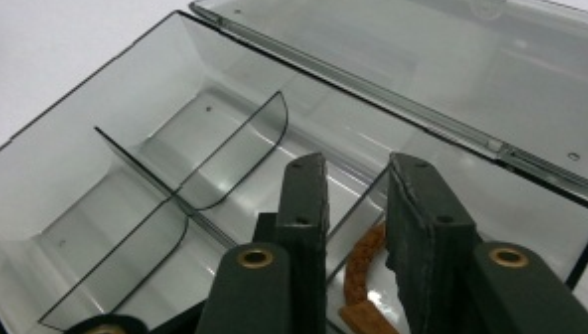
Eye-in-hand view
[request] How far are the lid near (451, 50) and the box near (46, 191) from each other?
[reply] About 19.2 cm
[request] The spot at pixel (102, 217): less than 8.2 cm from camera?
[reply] No
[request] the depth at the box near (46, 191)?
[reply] About 18.8 cm
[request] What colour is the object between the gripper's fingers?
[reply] Orange-brown
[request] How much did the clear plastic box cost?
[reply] The photo can't show what the box cost, so I can't tell.
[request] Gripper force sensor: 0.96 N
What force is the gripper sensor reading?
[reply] The gripper force sensor reads 0.96 N.
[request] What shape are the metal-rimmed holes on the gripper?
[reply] The metal-rimmed holes are round.
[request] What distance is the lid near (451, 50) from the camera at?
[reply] About 20.1 cm
